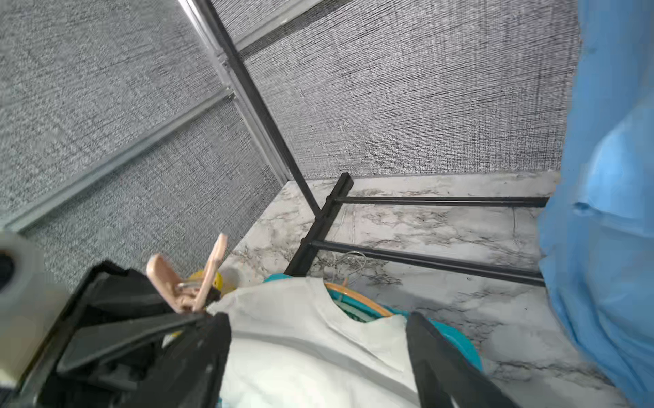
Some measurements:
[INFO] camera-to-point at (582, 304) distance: 29 centimetres.
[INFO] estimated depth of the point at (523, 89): 43 centimetres.
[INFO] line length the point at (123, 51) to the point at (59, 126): 23 centimetres.
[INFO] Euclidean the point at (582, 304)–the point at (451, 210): 27 centimetres.
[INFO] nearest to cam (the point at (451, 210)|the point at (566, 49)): The point at (566, 49).
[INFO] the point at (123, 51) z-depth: 58 centimetres.
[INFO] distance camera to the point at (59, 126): 50 centimetres.
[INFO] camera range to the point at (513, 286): 37 centimetres.
